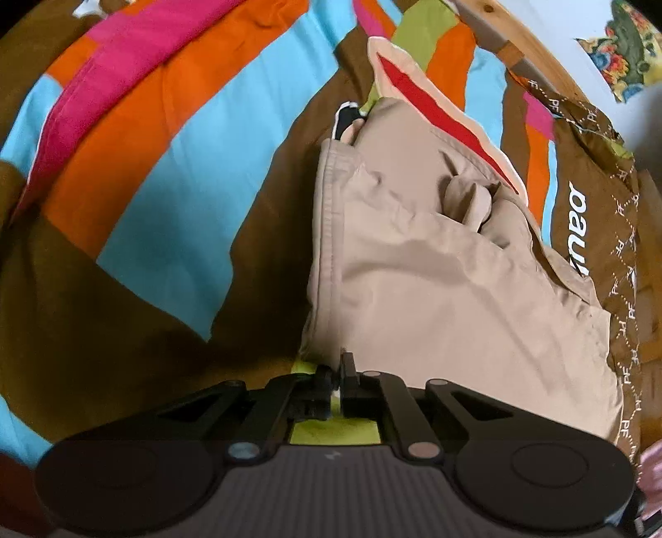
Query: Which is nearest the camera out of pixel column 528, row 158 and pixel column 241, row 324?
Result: Pixel column 241, row 324
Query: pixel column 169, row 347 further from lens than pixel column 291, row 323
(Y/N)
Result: N
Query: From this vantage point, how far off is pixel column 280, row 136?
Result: Around 0.204 metres
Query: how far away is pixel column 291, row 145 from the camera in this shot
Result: Around 0.214 metres
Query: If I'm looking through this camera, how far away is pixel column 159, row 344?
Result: Around 0.119 metres
